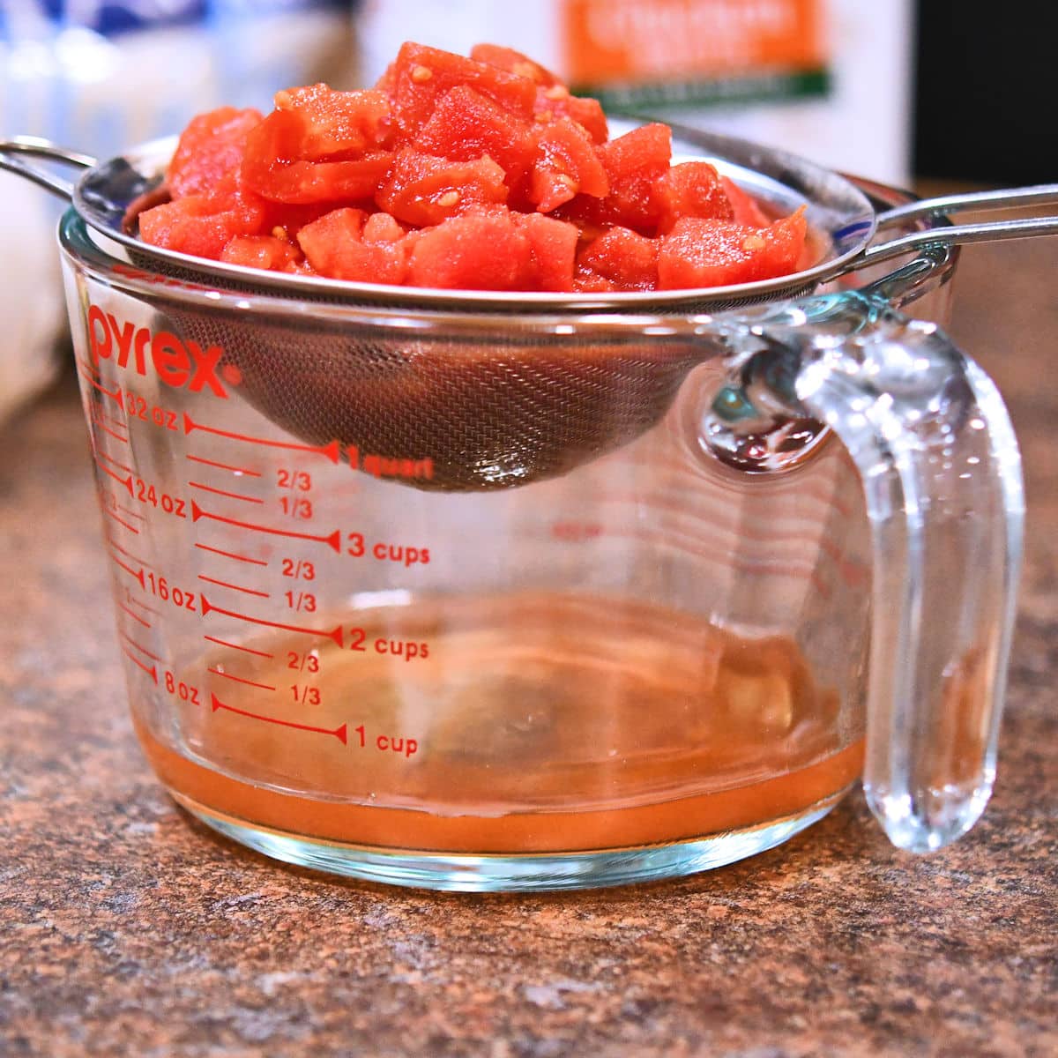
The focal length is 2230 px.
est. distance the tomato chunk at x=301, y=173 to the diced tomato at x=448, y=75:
36 mm
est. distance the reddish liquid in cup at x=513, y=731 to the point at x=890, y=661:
83 mm
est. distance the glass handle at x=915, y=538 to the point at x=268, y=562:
123 mm
